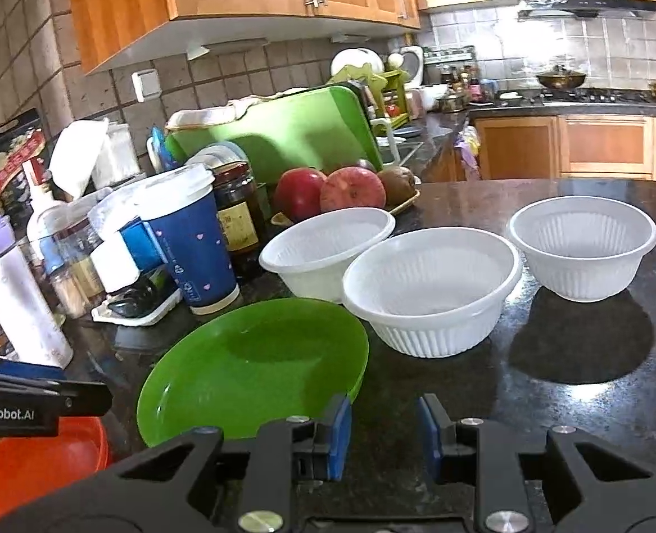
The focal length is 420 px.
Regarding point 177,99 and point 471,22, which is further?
point 471,22

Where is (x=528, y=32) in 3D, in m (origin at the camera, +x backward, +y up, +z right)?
(-2.386, 1.697, 1.335)

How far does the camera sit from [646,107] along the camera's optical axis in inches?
71.49

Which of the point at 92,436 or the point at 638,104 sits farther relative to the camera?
the point at 638,104

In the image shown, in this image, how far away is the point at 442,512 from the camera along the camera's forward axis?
0.19m

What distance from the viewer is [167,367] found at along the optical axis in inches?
13.70

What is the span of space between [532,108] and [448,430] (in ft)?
8.42

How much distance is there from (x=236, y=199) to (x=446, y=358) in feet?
0.98

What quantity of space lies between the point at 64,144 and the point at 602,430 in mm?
699

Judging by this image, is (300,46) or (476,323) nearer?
(476,323)

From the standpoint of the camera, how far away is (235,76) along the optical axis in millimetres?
1418

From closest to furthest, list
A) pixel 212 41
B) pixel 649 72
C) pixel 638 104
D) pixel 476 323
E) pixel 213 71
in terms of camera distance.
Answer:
pixel 476 323 < pixel 212 41 < pixel 213 71 < pixel 638 104 < pixel 649 72

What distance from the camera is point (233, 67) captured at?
139.9cm

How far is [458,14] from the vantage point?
2.54m

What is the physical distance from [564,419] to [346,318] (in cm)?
18.4

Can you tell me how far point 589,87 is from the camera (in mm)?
2319

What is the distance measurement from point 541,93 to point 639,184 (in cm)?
237.3

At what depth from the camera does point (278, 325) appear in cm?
38.0

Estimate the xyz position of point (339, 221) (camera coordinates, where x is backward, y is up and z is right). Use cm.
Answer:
(-45.0, 4.9, 1.2)

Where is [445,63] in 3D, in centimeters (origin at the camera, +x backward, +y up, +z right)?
(-265.2, 145.9, 78.1)

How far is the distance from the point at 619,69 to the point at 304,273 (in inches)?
122.08

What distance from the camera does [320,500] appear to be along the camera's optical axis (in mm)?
214

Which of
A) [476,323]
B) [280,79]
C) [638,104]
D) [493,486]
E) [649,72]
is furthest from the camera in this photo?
[649,72]
